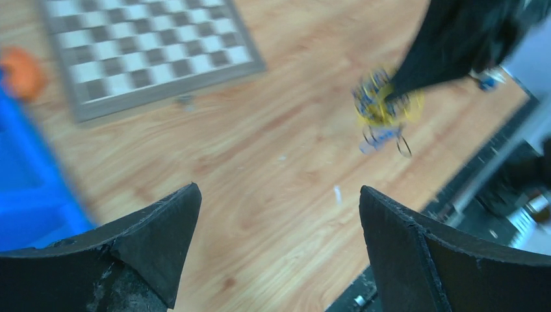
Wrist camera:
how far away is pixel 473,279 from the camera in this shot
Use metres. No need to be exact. Somewhere near 0.06 m.
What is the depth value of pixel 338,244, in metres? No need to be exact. 0.43 m.
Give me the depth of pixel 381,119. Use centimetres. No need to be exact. Pixel 381,119 sits about 31 cm away.
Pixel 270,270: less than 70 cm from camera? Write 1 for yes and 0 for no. 1
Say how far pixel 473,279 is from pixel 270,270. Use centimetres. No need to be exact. My estimate is 36 cm.
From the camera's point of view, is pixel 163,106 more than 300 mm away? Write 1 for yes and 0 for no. 1
